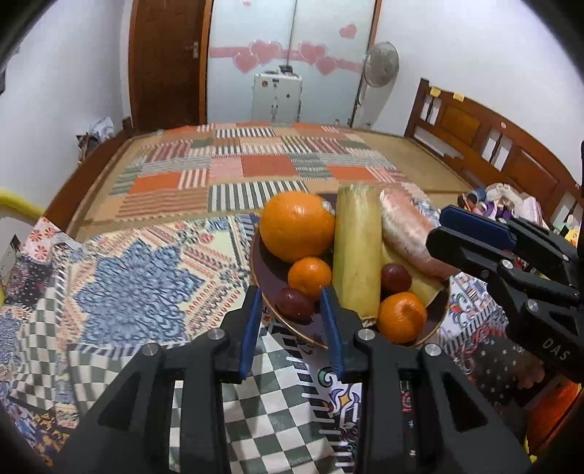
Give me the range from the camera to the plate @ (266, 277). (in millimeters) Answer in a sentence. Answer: The plate @ (266, 277) lies at roughly 175 millimeters from the camera.
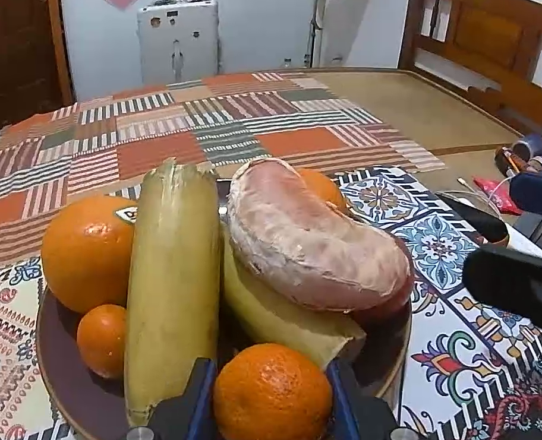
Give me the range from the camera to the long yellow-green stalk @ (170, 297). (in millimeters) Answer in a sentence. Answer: The long yellow-green stalk @ (170, 297) lies at roughly 128 millimeters from the camera.
